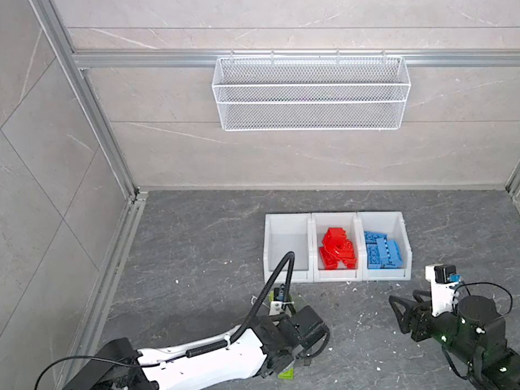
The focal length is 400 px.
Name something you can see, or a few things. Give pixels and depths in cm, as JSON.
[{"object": "blue brick", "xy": [384, 253], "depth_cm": 101.3}, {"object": "red curved arch piece", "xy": [336, 248], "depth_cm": 101.2}, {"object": "white wire mesh basket", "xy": [248, 97], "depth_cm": 90.3}]
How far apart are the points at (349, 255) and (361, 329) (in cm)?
18.6
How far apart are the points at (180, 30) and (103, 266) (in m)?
0.656
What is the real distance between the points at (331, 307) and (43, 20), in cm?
89.3
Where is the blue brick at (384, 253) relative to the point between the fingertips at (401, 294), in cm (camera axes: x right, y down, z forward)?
0.0, -7.3, 18.3
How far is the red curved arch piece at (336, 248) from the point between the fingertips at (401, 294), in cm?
23.5
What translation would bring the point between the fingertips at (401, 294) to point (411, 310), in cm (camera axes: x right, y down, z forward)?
-0.6, 1.1, -9.8
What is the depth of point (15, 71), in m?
0.788
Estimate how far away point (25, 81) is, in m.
0.809
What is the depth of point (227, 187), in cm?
126.1
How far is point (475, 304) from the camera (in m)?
0.645
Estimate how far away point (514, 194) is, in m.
1.276
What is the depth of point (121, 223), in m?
1.218
